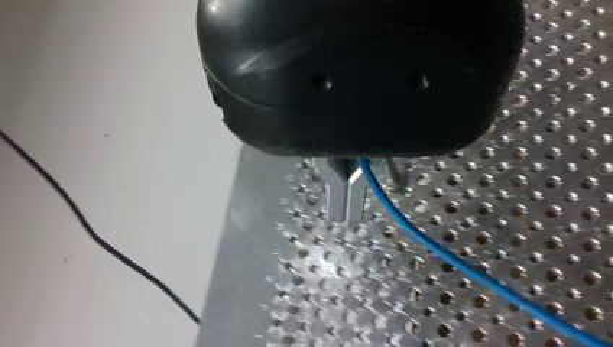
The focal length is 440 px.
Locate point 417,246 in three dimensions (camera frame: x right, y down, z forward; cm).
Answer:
(6.8, 3.8, 28.5)

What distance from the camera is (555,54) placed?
0.309 metres

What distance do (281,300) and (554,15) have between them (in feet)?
0.932

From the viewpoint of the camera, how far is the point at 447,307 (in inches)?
10.49

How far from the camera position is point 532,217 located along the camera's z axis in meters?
0.268

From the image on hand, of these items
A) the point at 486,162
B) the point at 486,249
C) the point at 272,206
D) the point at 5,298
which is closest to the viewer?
the point at 486,249

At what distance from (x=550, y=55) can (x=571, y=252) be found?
0.465 feet

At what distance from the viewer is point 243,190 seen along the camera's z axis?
1.128 ft

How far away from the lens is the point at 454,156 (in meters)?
0.302

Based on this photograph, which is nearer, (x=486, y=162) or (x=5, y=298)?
(x=486, y=162)

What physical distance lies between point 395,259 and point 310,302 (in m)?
0.064

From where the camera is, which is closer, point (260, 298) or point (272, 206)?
point (260, 298)

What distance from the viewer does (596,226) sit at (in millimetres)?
257

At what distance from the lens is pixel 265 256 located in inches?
12.48

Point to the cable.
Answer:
(453, 259)

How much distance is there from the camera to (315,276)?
300 mm

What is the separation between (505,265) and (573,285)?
0.036 meters

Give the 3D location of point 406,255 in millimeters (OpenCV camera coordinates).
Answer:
(62, 44, 285)
